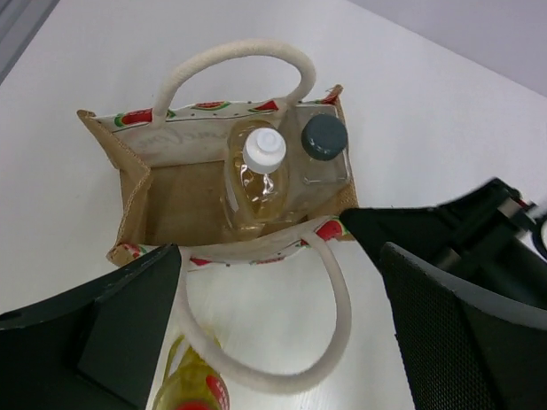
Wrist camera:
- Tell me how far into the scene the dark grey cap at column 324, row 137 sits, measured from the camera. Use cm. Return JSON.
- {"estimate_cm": 26.5}
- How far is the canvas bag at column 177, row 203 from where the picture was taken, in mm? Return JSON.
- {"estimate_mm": 405}
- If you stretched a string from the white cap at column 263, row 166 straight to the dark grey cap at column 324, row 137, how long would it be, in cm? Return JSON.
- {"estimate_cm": 5.2}
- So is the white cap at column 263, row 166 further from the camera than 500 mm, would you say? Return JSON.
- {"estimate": false}
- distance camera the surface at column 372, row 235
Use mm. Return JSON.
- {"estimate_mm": 270}
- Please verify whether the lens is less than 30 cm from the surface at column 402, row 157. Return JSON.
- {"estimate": false}
